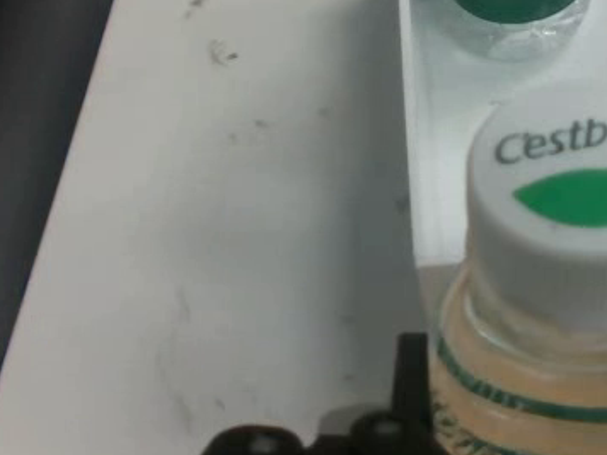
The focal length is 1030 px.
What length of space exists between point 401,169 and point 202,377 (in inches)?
4.42

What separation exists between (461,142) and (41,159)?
1.156 feet

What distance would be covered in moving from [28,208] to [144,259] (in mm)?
265

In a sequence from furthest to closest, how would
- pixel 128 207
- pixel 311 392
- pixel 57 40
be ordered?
pixel 57 40
pixel 128 207
pixel 311 392

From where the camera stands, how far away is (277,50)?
1.499 feet

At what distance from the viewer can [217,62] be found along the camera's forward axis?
46.1 cm

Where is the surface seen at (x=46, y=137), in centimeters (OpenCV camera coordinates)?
(-16.4, -5.9, 68.2)

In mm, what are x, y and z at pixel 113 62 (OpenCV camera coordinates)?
(-85, -75, 474)

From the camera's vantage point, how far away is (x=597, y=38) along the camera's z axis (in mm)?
417

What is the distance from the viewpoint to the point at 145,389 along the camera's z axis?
387 mm

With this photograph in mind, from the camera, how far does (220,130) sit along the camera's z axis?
44.1 centimetres

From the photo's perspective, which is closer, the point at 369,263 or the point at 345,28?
the point at 369,263

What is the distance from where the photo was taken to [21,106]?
2.140 feet

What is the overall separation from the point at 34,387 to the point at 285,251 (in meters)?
0.105

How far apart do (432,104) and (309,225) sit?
0.071 m

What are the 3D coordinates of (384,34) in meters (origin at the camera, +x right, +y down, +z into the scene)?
(0.035, -0.085, 0.448)

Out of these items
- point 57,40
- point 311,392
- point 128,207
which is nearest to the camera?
point 311,392

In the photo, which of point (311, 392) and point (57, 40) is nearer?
point (311, 392)

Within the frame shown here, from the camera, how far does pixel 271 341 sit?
0.385m

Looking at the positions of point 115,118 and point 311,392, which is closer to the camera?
point 311,392

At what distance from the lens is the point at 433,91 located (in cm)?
42.0

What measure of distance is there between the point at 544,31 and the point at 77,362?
223 mm

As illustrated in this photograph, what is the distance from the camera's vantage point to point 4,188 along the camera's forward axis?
63.2cm
